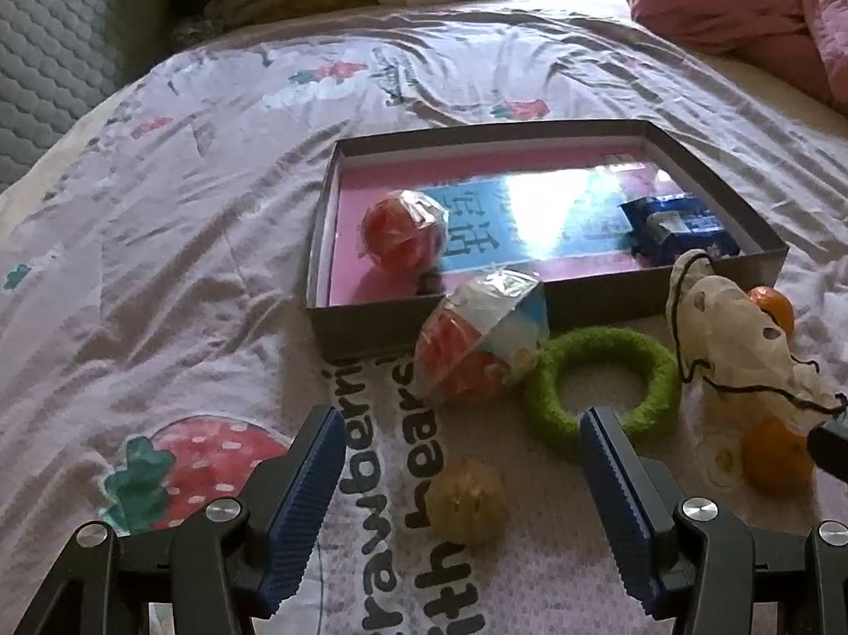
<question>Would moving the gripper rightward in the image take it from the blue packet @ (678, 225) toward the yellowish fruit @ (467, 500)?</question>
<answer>no</answer>
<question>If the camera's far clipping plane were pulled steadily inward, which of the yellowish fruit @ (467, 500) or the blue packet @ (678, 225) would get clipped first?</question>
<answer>the blue packet</answer>
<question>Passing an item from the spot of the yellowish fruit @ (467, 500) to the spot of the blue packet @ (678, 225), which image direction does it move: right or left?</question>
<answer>right</answer>
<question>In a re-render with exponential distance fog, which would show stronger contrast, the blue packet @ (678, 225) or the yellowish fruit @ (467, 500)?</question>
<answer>the yellowish fruit</answer>
